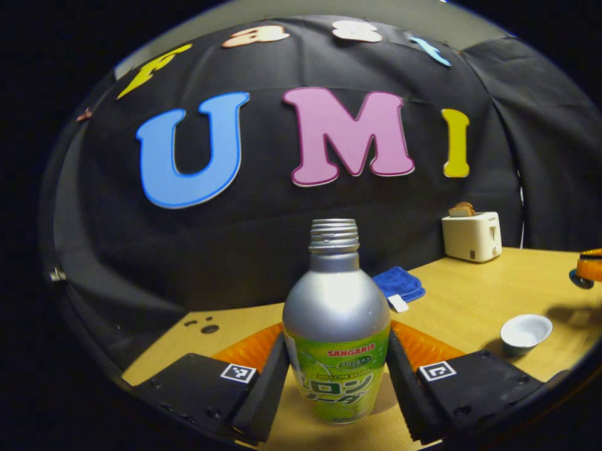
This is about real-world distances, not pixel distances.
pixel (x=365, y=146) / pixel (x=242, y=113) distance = 32.1 cm.
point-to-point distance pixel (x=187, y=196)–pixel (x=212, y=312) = 37.1 cm.
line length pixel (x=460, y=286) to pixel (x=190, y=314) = 76.5 cm.
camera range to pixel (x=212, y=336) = 36.9 cm.
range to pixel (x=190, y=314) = 50.4 cm.
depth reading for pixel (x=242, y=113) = 40.9 cm.
